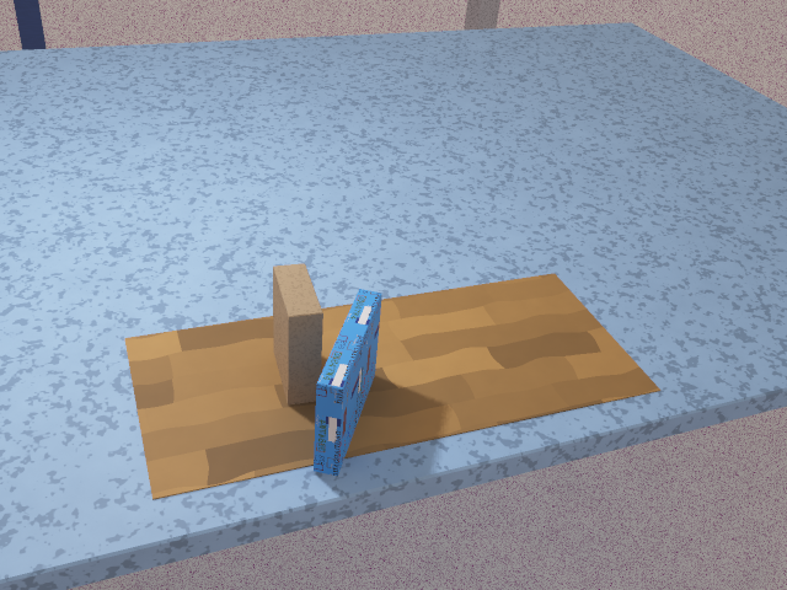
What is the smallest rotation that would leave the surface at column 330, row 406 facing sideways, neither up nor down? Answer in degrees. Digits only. 0
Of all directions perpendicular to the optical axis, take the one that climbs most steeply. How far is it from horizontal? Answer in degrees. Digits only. 55
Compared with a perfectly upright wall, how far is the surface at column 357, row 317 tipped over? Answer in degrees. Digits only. 90
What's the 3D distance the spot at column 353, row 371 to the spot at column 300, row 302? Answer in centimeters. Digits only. 8.5
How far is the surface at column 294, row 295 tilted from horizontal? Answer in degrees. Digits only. 0
